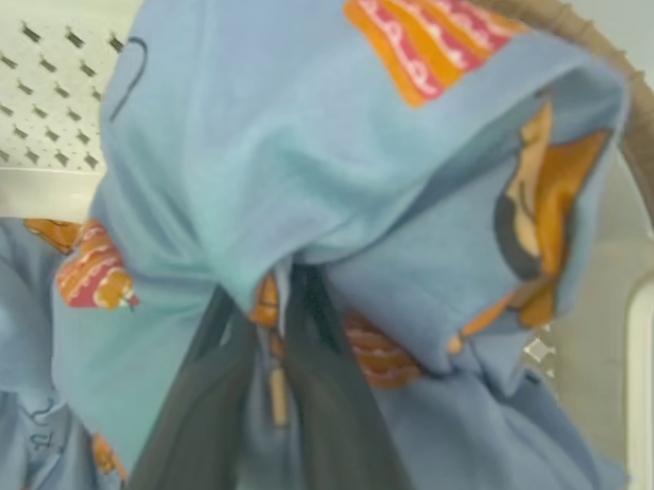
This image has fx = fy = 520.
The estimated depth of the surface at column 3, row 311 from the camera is 0.157 m.
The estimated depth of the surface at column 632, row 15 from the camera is 0.189 m.
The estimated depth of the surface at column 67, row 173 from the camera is 0.200 m.
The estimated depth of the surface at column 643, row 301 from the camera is 0.120 m.
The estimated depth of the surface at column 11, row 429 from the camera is 0.165 m.
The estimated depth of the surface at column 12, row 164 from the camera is 0.192 m.
